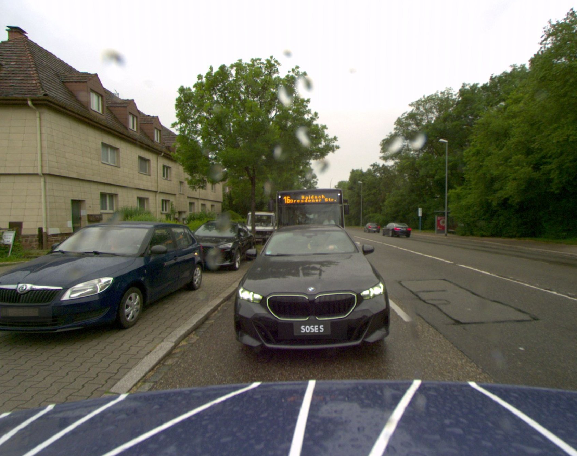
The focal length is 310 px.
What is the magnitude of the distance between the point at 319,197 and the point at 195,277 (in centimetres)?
583

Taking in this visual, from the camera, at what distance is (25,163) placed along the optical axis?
1364 centimetres

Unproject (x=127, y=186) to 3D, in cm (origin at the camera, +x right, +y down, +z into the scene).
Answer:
(-949, -248, 1946)

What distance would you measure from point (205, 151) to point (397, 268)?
968cm

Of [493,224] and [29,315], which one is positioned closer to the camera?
[29,315]

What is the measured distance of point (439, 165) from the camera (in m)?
39.4

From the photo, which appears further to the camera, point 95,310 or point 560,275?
point 560,275

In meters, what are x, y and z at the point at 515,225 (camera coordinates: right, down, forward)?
(19.02, -0.20, 24.42)

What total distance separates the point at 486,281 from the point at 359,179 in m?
66.0

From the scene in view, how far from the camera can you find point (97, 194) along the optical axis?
17.0 m

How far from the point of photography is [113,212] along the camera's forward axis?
18.8 meters

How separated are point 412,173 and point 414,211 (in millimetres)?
6571

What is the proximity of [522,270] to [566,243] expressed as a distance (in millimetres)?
13512

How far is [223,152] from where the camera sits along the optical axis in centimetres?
1394

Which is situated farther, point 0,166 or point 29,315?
point 0,166

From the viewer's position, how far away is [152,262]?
196 inches

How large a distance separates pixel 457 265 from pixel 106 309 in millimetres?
10167

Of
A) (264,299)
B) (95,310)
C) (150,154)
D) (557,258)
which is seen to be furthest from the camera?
(150,154)

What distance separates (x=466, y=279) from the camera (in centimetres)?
806

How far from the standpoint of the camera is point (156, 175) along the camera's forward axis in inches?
917

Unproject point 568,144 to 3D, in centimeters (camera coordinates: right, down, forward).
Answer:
(1292, -380, 1325)

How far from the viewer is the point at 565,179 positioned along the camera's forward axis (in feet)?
51.7

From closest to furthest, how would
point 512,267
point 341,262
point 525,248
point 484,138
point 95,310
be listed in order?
point 95,310 → point 341,262 → point 512,267 → point 525,248 → point 484,138
